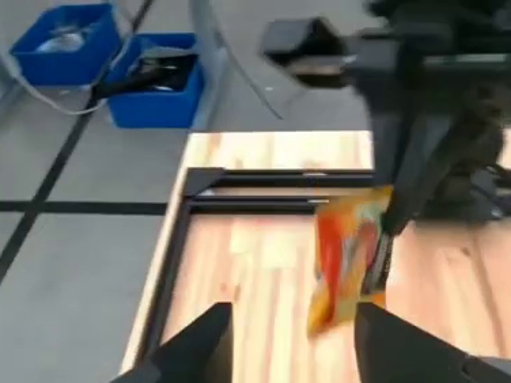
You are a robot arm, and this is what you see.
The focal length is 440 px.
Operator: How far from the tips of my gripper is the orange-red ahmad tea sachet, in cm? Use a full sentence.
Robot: The orange-red ahmad tea sachet lies roughly 9.1 cm from the fingertips.
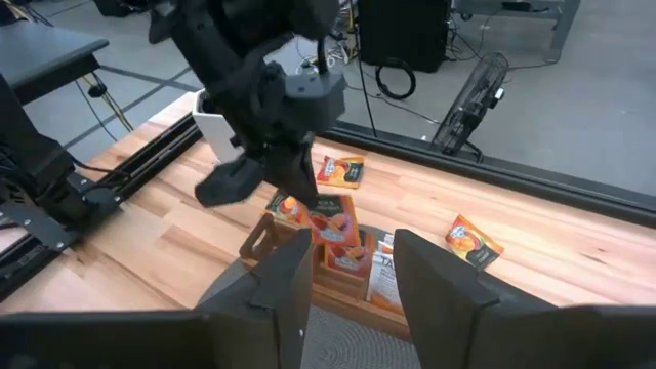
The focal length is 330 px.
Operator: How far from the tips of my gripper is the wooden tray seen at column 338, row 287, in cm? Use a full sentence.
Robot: The wooden tray lies roughly 30.2 cm from the fingertips.
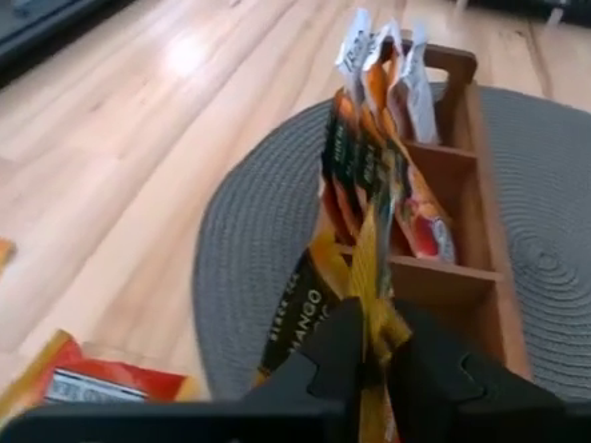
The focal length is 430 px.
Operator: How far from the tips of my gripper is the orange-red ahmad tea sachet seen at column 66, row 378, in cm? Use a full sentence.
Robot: The orange-red ahmad tea sachet seen at column 66, row 378 lies roughly 11.7 cm from the fingertips.
